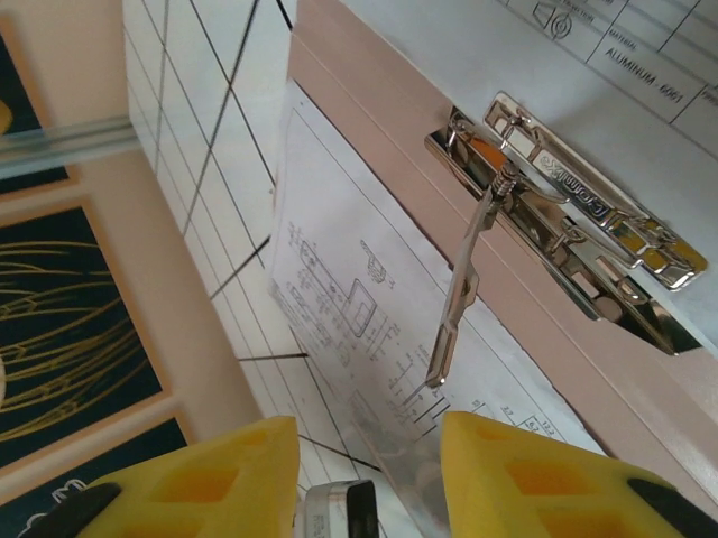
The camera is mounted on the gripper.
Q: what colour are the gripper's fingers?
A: mostly yellow
Q: Camera-to-point at (714, 177) range? I need it in cm. Format: JSON
A: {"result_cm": 9.7}
Q: Seen from the camera, which is farther off, the metal clip @ (572, 214) or the point at (519, 416)? Format: JSON
A: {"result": "point at (519, 416)"}
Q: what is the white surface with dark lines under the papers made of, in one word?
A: tiles
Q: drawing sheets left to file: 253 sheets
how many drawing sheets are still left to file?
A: 253 sheets
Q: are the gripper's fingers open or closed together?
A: open, with a gap
